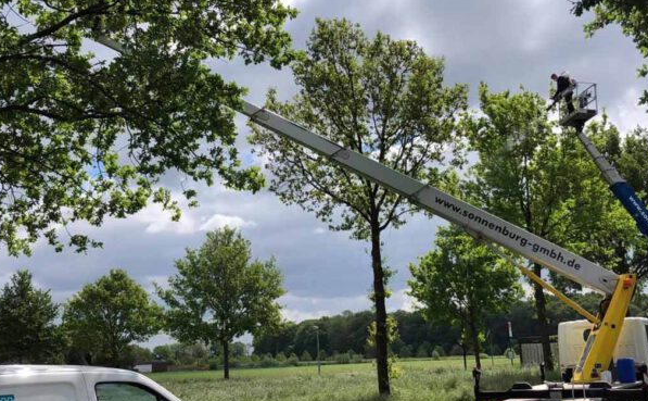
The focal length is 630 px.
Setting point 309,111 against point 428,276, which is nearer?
point 309,111

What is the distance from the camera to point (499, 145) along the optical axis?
1036 inches

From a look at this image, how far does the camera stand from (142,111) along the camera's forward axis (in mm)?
12581

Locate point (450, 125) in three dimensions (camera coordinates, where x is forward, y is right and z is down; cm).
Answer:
(1991, 405, -239)

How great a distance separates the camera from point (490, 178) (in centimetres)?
2696

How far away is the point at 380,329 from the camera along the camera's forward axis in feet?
62.4

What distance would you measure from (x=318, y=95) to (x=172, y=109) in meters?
8.17

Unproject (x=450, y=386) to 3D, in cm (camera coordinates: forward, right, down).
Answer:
(2115, 431, 629)

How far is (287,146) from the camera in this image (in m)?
20.3

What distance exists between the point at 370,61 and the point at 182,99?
883 cm

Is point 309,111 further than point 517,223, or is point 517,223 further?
point 517,223

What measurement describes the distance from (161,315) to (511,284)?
31.0 metres

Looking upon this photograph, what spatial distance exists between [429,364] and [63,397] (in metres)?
54.4

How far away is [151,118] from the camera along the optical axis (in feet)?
41.3

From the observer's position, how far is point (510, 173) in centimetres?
2624

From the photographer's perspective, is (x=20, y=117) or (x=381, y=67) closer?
(x=20, y=117)

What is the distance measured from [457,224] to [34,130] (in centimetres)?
1038

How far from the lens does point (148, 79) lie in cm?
1176

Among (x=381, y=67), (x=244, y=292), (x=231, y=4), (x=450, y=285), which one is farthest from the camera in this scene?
(x=244, y=292)

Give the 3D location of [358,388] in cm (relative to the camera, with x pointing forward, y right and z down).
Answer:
(2443, 136, 731)

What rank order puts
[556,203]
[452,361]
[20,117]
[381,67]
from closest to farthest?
1. [20,117]
2. [381,67]
3. [556,203]
4. [452,361]

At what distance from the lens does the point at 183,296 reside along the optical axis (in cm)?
5160

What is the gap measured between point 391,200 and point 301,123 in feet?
12.8
